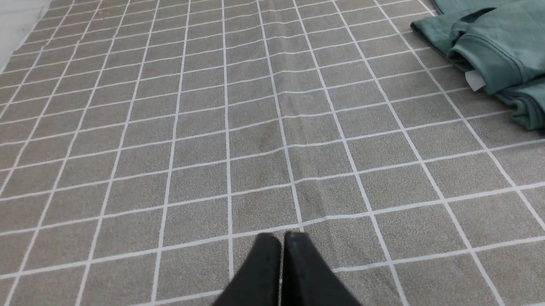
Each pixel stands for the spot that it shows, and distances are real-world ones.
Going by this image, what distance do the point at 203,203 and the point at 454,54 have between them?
0.823 ft

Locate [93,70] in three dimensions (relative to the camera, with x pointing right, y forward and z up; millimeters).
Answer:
(-205, 495, 95)

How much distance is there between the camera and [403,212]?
27.9 cm

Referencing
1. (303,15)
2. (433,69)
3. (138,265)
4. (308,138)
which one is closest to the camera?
(138,265)

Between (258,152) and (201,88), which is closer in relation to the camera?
(258,152)

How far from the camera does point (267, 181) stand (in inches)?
12.56

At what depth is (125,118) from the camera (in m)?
0.41

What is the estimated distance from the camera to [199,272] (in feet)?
0.88

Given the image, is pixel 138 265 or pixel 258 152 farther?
pixel 258 152

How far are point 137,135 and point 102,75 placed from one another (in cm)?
14.0

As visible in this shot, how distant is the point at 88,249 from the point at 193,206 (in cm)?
7.6

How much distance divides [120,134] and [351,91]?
215 millimetres

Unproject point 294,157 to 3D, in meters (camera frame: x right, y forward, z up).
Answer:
(0.017, 0.333, -0.004)

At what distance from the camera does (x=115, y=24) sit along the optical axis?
589 mm

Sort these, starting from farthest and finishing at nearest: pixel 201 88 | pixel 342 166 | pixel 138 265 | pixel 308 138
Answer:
pixel 201 88 > pixel 308 138 > pixel 342 166 > pixel 138 265

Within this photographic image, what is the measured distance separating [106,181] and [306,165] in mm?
161

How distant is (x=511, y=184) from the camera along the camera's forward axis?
0.932ft

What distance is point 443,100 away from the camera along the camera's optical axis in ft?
1.18

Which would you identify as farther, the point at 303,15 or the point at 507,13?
the point at 303,15

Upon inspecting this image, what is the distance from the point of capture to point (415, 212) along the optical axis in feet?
0.91

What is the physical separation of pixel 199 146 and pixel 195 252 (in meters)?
0.11

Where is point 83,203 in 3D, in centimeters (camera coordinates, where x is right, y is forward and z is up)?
(-14.5, 33.0, -3.9)

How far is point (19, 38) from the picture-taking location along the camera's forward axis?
601 millimetres
